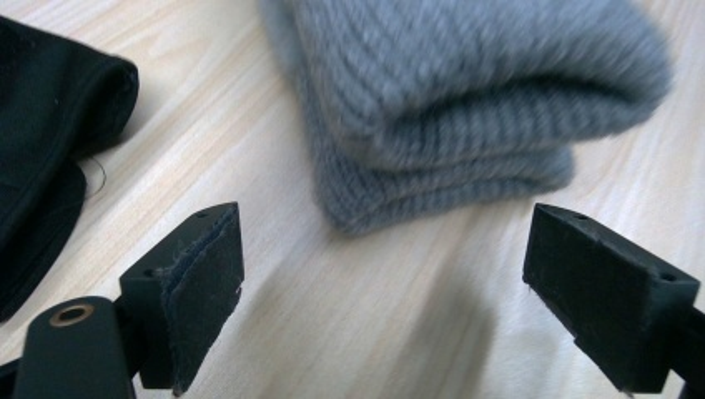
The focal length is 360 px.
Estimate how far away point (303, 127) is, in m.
0.146
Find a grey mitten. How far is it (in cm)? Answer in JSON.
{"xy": [466, 92], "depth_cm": 8.9}
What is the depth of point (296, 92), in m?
0.153
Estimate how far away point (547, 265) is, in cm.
8.1
